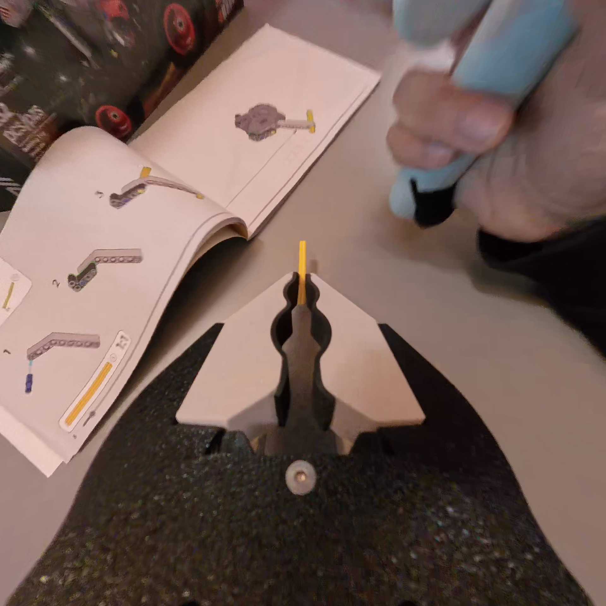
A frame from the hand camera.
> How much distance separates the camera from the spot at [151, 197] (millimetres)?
approximately 146 mm
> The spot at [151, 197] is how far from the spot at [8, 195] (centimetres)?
approximately 11.5 cm
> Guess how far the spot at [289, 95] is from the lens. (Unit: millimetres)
approximately 222 mm
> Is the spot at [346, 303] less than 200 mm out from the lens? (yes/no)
yes
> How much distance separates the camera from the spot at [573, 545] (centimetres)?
approximately 13.7 cm
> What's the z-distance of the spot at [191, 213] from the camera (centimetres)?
approximately 14.2 cm
